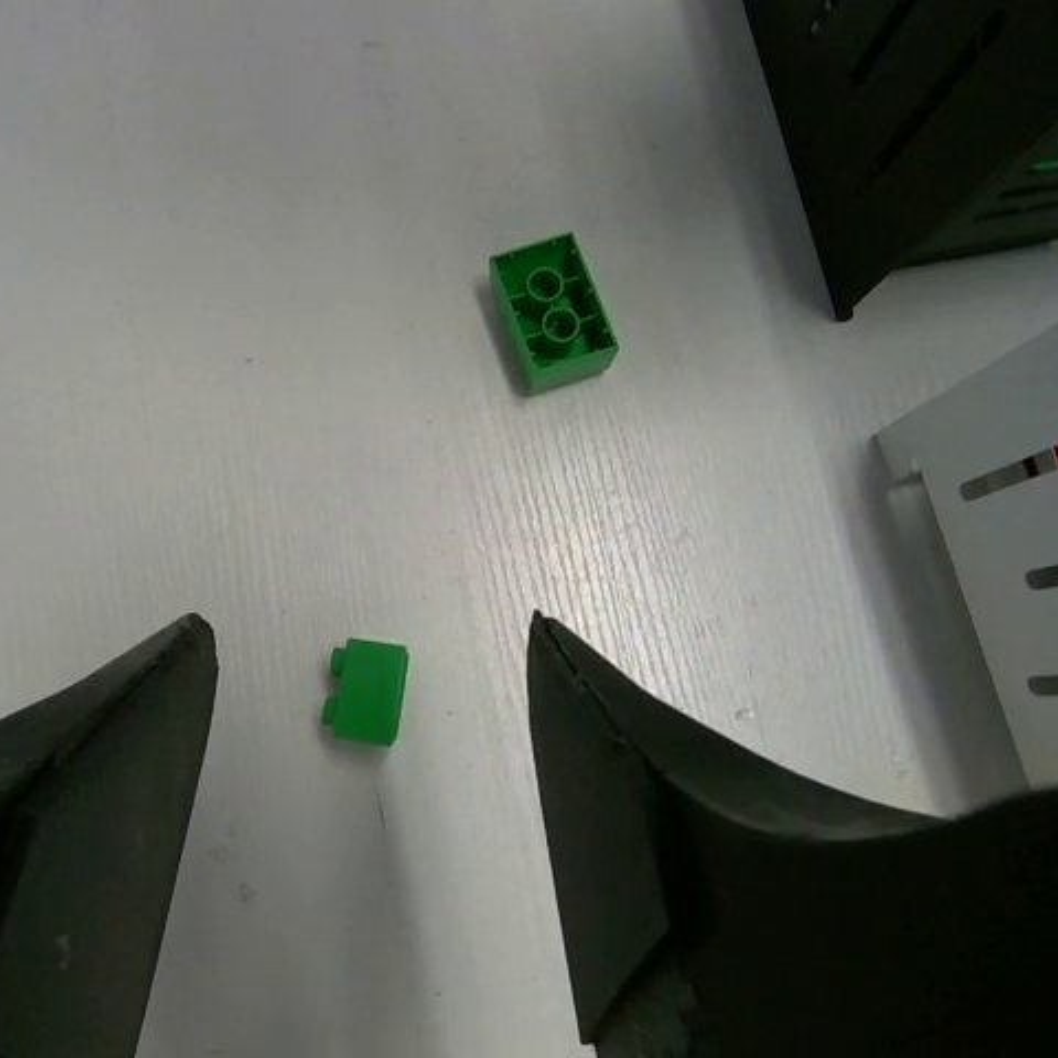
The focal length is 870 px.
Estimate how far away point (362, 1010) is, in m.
0.283
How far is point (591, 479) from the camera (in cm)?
31.4
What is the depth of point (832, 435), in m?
0.314
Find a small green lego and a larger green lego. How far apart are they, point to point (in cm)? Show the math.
Small green lego: pixel (369, 688), depth ≈ 27.3 cm
Larger green lego: pixel (554, 309), depth ≈ 30.4 cm
Gap in the image plane ≈ 14.3 cm
Depth gap = 30.4 − 27.3 = 3.1 cm
Distance = √(gap in the image plane² + depth gap²) = √(14.3² + 3.1²) = 14.6 cm
